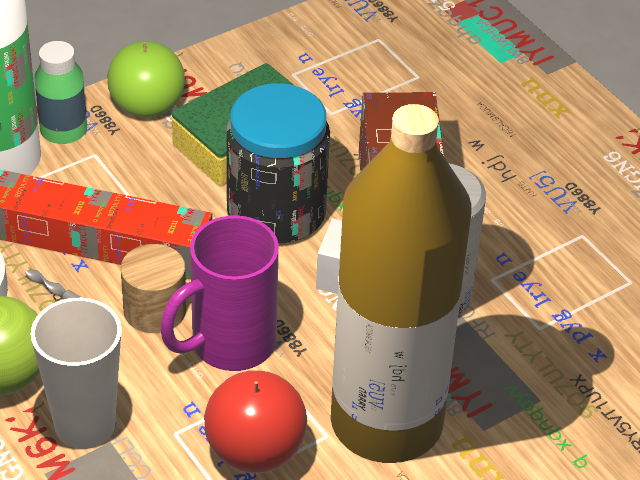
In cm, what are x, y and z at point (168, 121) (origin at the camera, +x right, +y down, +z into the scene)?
(-13.6, -10.6, 164.8)

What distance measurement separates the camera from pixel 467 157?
5.342 ft

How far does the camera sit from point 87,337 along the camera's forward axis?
4.499 ft

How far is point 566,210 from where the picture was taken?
1586 millimetres

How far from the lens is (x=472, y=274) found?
147.0 centimetres

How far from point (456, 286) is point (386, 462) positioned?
0.181 m

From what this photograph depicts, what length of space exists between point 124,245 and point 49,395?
193 millimetres

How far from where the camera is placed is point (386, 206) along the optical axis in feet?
3.995

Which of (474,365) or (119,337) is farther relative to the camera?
(474,365)

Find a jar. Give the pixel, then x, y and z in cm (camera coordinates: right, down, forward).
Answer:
(278, 159), at (-3.3, -6.5, 147.5)

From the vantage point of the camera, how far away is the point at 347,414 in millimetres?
1371

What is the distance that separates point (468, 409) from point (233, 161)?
10.99 inches

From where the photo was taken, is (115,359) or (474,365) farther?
(474,365)

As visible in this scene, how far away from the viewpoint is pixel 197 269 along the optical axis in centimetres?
138.4

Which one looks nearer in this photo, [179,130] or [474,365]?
[474,365]

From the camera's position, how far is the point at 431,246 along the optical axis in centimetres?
122.5

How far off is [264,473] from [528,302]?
279mm

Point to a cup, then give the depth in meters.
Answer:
(84, 383), 1.323 meters

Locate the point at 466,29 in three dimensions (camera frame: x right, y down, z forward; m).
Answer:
(0.140, -0.201, 1.752)
